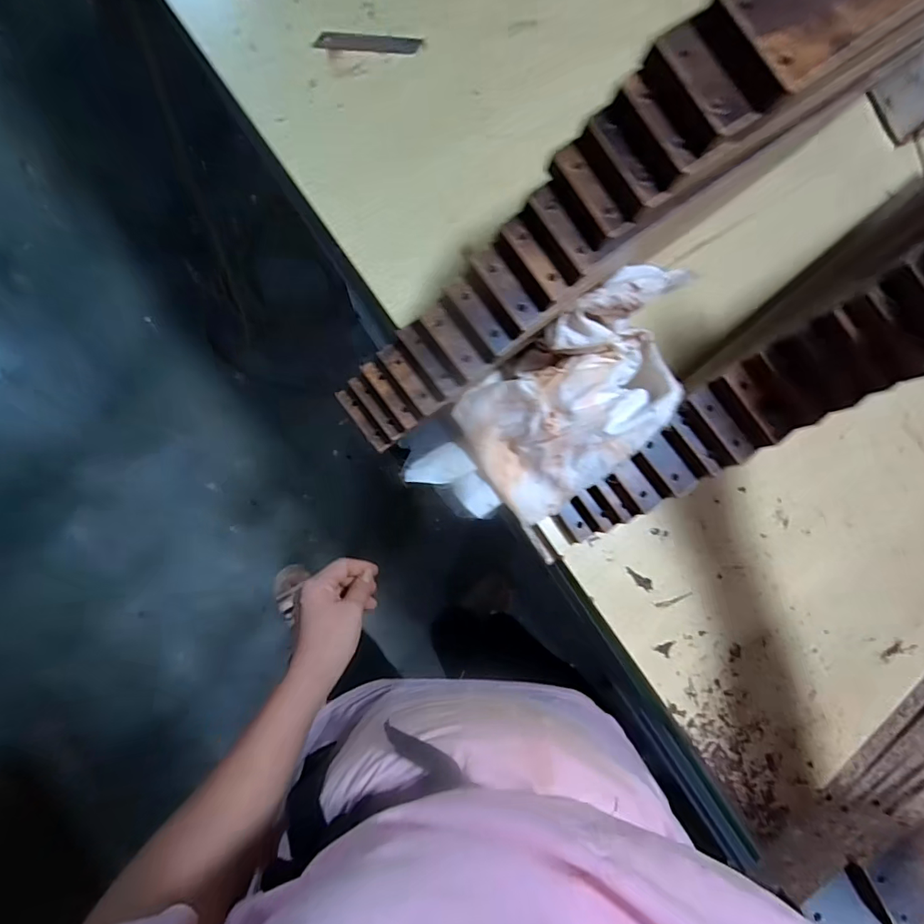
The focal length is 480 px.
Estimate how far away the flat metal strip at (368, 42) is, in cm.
45.3
